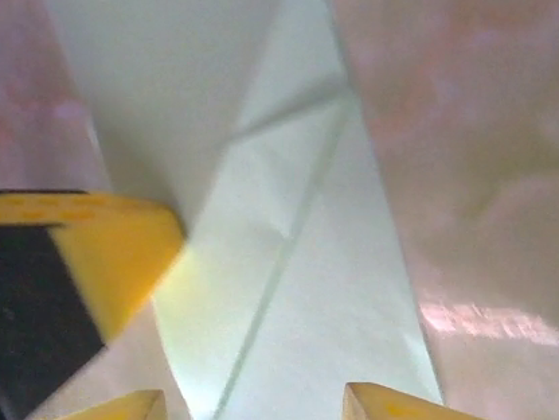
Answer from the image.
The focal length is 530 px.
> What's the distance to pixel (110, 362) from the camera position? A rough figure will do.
Pixel (110, 362) sits about 22 cm away.
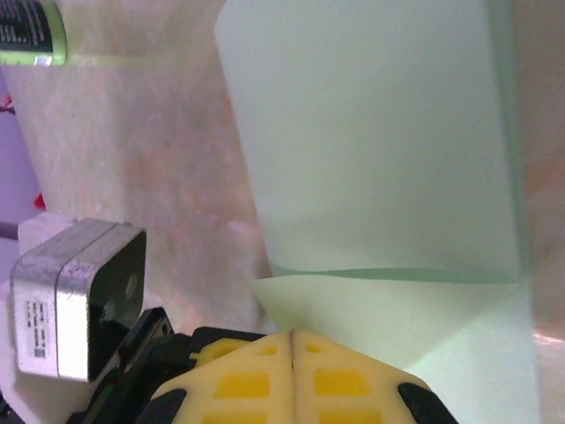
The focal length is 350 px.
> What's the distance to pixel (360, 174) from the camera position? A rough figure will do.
Pixel (360, 174) sits about 11 cm away.
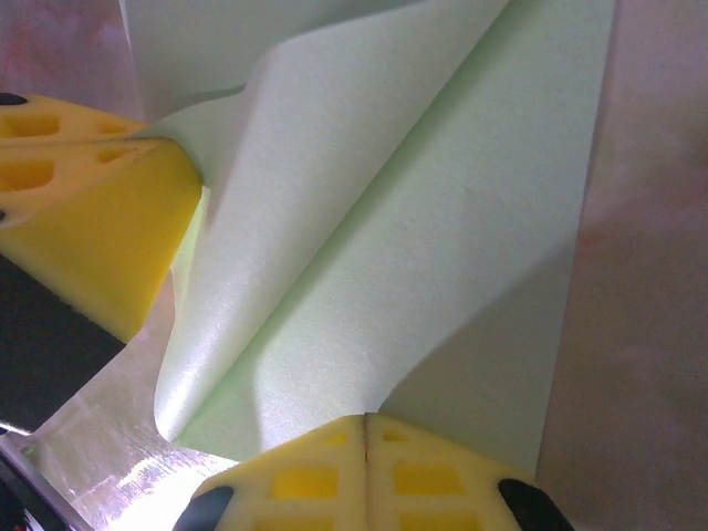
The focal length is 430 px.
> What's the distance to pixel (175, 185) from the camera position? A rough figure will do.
Pixel (175, 185) sits about 9 cm away.
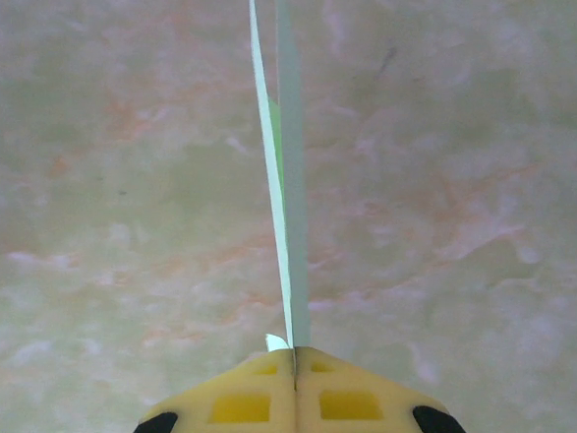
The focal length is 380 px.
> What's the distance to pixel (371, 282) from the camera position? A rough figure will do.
Pixel (371, 282) sits about 23 cm away.
